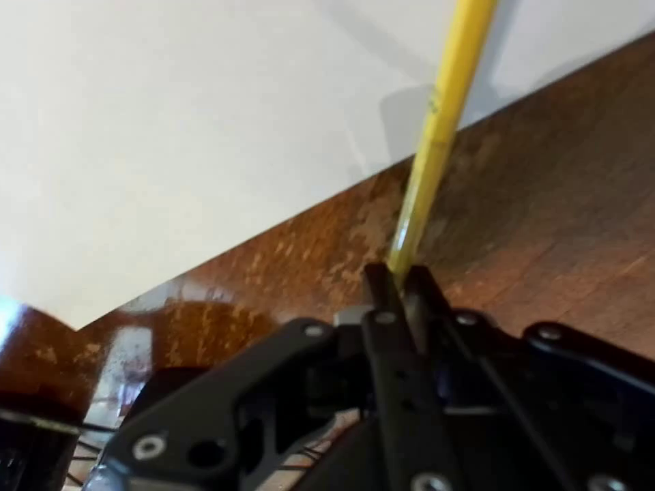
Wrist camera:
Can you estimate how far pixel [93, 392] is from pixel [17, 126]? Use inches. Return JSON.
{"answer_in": 9.5}
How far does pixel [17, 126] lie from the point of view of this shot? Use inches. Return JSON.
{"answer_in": 5.6}
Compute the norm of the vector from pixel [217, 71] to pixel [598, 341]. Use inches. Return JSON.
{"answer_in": 4.4}
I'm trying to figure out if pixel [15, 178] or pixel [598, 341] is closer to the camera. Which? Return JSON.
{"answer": "pixel [598, 341]"}
